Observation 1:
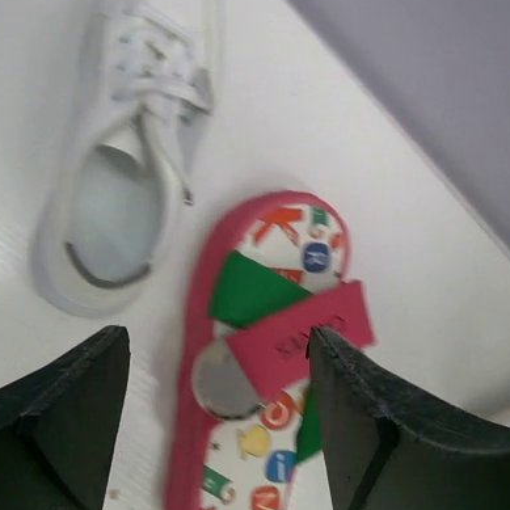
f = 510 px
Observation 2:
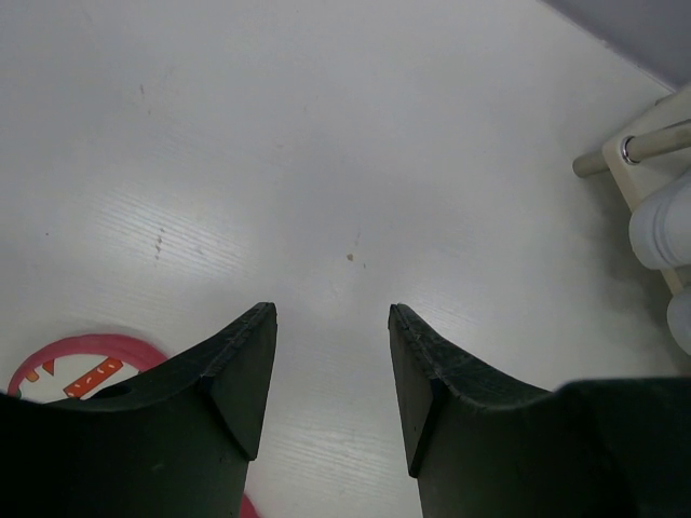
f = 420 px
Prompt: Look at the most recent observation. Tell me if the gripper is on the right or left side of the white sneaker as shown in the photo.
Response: Left

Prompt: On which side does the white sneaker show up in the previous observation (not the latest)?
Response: Left

